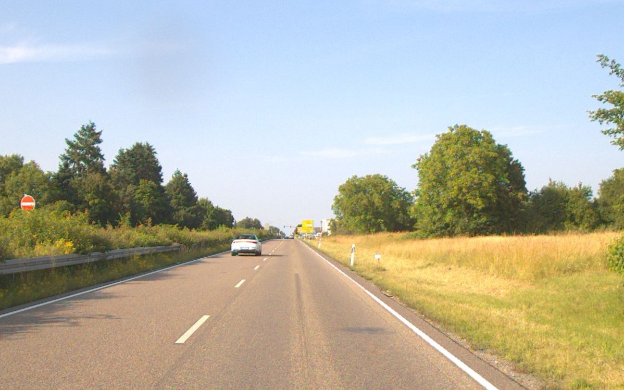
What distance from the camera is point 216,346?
37.5 ft

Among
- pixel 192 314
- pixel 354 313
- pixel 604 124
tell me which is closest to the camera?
pixel 192 314

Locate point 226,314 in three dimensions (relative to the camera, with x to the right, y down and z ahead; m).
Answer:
(-1.61, 2.14, 15.75)

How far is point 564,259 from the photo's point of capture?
24948 millimetres

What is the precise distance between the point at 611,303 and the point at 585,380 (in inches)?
358

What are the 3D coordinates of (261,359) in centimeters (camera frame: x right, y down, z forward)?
(-63, 194, 1038)

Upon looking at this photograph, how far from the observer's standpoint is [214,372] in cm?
923

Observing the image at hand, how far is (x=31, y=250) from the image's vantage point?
23.1m

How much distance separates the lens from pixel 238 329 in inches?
525

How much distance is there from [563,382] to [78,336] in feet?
22.9

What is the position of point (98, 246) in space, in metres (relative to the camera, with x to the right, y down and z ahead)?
(-7.15, 1.62, 28.08)

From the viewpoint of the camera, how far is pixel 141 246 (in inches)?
1436

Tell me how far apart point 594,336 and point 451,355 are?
419cm

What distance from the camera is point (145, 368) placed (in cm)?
949

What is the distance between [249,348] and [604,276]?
14401 millimetres

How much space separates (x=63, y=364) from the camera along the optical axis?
974 centimetres

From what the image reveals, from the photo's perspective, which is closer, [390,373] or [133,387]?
[133,387]

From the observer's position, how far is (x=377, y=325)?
47.1ft

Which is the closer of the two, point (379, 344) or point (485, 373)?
point (485, 373)

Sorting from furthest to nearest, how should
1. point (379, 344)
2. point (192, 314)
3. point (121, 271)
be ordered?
point (121, 271) > point (192, 314) > point (379, 344)

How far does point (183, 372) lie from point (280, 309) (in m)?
8.19

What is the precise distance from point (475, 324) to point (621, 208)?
5.61m
